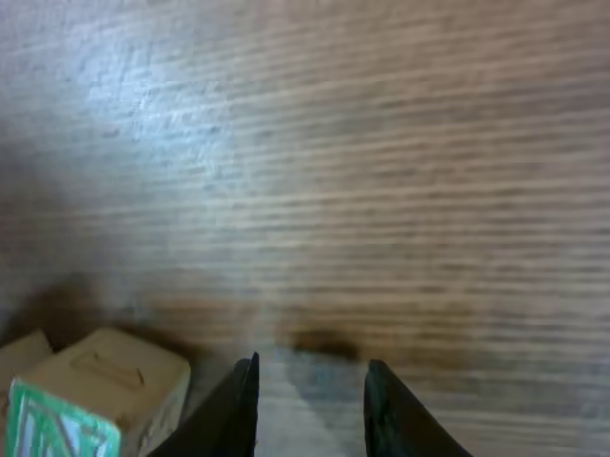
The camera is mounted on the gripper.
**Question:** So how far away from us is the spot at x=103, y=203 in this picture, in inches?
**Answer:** 4.6 in.

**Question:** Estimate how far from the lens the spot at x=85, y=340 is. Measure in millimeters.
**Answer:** 112 mm.

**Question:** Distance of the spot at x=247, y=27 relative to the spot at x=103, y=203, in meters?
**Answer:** 0.062 m.

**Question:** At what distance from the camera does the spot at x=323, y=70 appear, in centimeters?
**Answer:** 9.5 cm.

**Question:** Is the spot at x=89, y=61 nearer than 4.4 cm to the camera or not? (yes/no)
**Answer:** No.

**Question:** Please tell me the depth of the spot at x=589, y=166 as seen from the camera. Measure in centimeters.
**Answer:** 8.4 cm.

